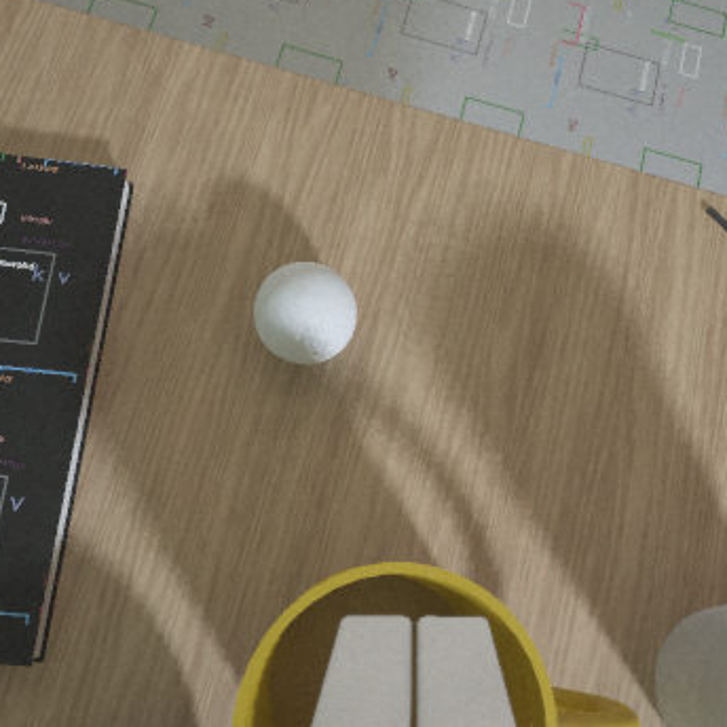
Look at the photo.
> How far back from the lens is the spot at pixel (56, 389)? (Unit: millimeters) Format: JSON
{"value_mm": 299}
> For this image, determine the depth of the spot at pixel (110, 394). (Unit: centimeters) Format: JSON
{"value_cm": 31.2}
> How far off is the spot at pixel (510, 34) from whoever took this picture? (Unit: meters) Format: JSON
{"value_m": 1.244}
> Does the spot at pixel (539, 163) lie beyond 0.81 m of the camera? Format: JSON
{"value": false}
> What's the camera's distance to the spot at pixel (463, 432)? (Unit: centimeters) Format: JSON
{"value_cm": 31.4}
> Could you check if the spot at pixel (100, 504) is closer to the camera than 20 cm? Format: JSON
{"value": false}
